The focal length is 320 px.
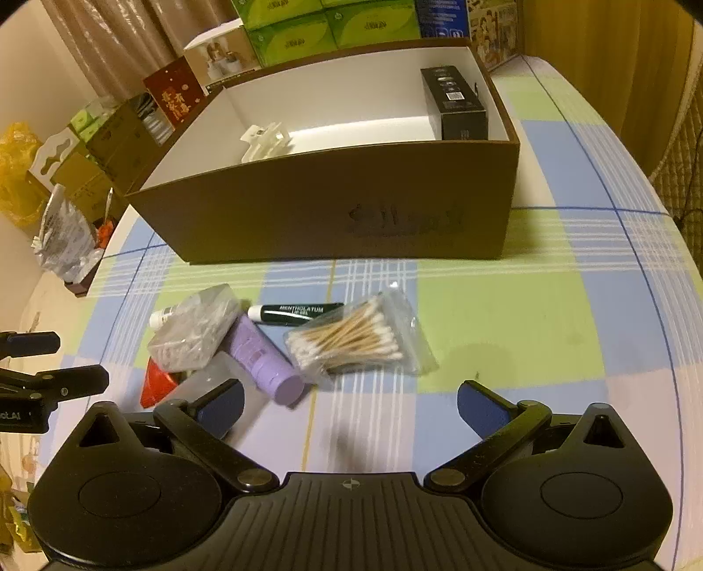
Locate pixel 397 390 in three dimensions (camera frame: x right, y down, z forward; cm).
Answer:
(3.3, 6.3, 22.5)

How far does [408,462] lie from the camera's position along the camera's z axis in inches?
7.74

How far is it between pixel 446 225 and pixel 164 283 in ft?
1.054

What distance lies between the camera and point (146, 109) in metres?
1.055

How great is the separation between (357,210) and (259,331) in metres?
0.128

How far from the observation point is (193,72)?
1.437 ft

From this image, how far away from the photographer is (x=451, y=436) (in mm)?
199

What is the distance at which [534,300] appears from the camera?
0.762ft

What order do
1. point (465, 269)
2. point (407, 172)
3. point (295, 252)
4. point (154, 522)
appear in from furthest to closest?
point (295, 252)
point (465, 269)
point (407, 172)
point (154, 522)

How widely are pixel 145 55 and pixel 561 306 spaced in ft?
5.951

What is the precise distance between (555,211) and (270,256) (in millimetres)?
285

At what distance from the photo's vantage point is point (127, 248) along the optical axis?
41.6cm

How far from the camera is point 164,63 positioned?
1.041 meters

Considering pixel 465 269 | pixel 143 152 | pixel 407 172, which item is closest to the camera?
pixel 407 172

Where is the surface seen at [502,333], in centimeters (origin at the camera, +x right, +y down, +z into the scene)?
(11.4, 2.4, 22.7)

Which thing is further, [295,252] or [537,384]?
[295,252]

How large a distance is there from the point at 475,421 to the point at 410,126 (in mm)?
386

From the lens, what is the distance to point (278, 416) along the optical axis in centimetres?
23.5

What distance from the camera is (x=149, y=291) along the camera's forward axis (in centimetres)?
35.2

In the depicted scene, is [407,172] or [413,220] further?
[413,220]

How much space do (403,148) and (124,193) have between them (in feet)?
3.941

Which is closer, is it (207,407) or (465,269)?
(207,407)

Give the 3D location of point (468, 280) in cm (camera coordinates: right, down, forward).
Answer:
(9.6, -1.7, 25.7)
